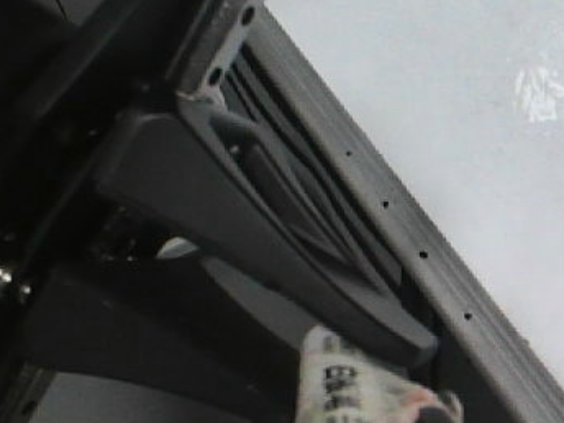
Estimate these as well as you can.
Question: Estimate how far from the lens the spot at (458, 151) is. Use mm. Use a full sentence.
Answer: Relative to the camera, the spot at (458, 151) sits at a depth of 304 mm.

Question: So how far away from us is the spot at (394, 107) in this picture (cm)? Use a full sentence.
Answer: The distance between the lens and the spot at (394, 107) is 33.4 cm.

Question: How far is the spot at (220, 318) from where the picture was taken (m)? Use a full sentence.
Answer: The spot at (220, 318) appears at a camera distance of 0.165 m.

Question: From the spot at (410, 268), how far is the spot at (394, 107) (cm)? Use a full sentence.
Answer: The distance separating the spot at (410, 268) and the spot at (394, 107) is roughly 7.1 cm.

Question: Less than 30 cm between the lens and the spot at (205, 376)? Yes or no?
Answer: Yes

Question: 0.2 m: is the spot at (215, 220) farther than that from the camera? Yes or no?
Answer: No

